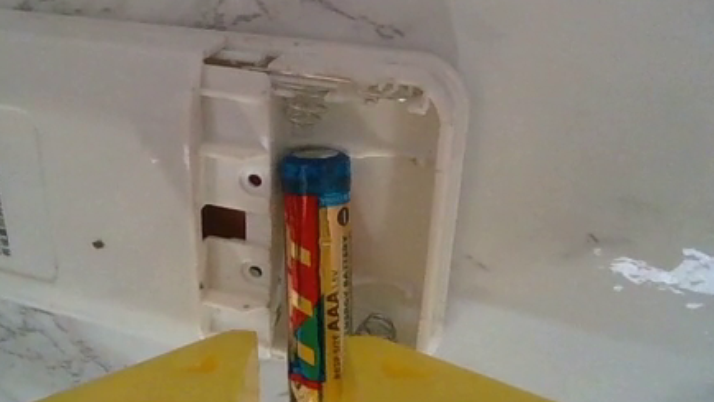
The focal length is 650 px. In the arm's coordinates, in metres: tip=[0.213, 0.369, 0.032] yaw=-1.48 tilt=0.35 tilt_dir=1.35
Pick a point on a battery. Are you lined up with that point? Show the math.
Battery: at (315, 275)
Going straight down, the gripper lands at: (312, 346)
Error right in the image ≈ 0.000 m
Error up in the image ≈ 0.011 m
Image right, in the arm's axes = (cos(yaw), sin(yaw)) = (cos(-1.48), sin(-1.48)) = (0.091, -0.996)
Image up, in the arm's axes = (-sin(yaw), cos(yaw)) = (0.996, 0.091)
Move = error right × image right + error up × image up = 0.000 × (0.091, -0.996) + 0.011 × (0.996, 0.091) = (0.011, 0.001) m
Goal = tip + move = (0.213, 0.369) + (0.011, 0.001) = (0.224, 0.370) m
Distance to move = √(0.011² + 0.001²) = 0.011 m
Lined up (within 0.02 m)? 0.011 < 0.02, so yes
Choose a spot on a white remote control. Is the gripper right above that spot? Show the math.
White remote control: at (51, 168)
Going straight down, the gripper lands at: (312, 346)
Error right in the image ≈ -0.042 m
Error up in the image ≈ 0.024 m
Image right, in the arm's axes = (cos(yaw), sin(yaw)) = (cos(-1.48), sin(-1.48)) = (0.091, -0.996)
Image up, in the arm's axes = (-sin(yaw), cos(yaw)) = (0.996, 0.091)
Move = error right × image right + error up × image up = -0.042 × (0.091, -0.996) + 0.024 × (0.996, 0.091) = (0.020, 0.044) m
Goal = tip + move = (0.213, 0.369) + (0.020, 0.044) = (0.233, 0.413) m
Distance to move = √(0.020² + 0.044²) = 0.048 m
Lined up (within 0.02 m)? 0.048 ≥ 0.02, so no
